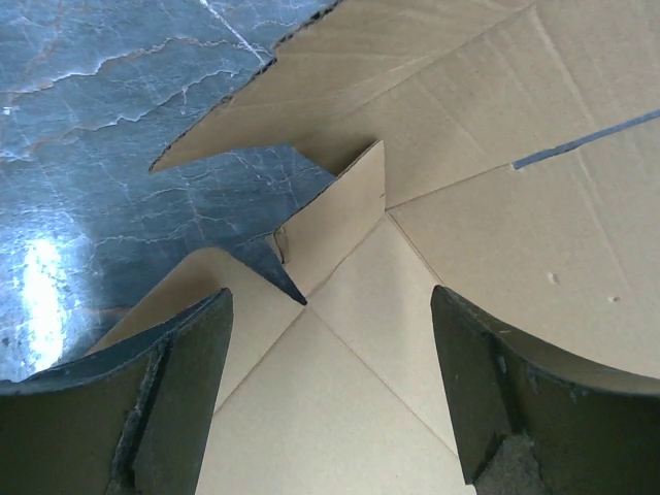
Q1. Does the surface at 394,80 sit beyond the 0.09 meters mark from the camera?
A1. yes

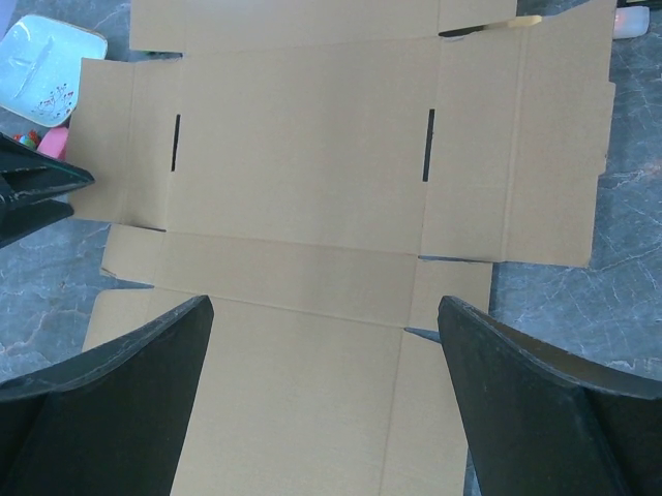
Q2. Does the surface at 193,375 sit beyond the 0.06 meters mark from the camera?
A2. yes

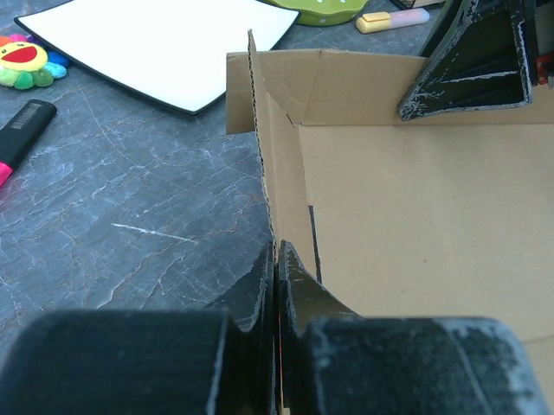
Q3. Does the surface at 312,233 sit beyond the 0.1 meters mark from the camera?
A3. yes

